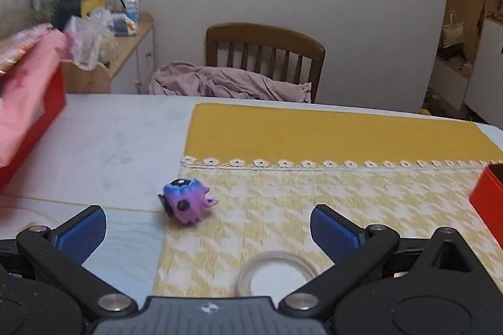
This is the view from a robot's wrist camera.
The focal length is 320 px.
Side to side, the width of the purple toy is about 2 inches.
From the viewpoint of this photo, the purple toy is 13 inches away.
